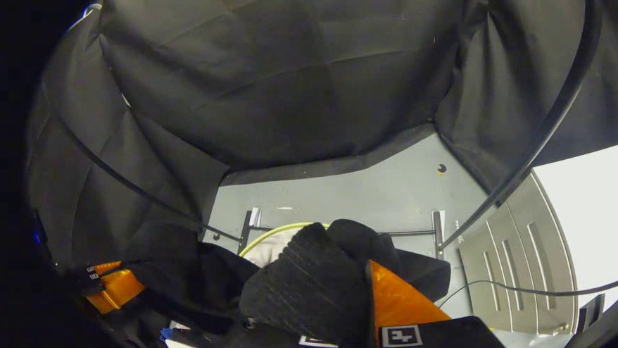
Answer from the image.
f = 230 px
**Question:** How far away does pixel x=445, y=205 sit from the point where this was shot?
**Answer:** About 82.9 cm.

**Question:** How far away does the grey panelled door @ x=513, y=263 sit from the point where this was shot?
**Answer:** About 27.8 cm.

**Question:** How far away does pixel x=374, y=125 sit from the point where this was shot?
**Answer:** About 96.5 cm.

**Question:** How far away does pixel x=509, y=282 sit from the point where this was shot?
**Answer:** About 27.8 cm.

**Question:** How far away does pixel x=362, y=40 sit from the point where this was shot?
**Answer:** About 63.5 cm.

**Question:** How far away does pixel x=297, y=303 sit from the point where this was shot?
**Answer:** About 8.3 cm.

